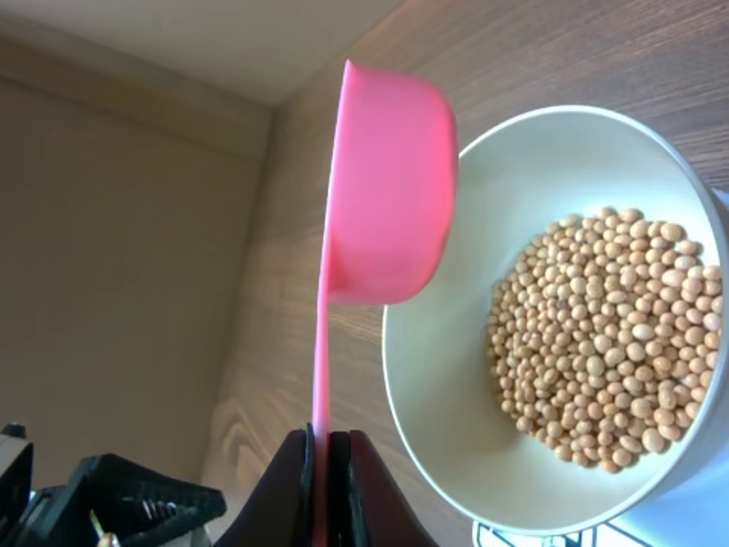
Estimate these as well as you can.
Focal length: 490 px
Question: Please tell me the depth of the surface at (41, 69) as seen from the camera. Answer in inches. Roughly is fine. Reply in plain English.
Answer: 31 inches or so.

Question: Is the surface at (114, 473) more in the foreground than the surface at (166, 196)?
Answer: Yes

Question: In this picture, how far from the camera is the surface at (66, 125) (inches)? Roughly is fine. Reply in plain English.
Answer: 32 inches or so.

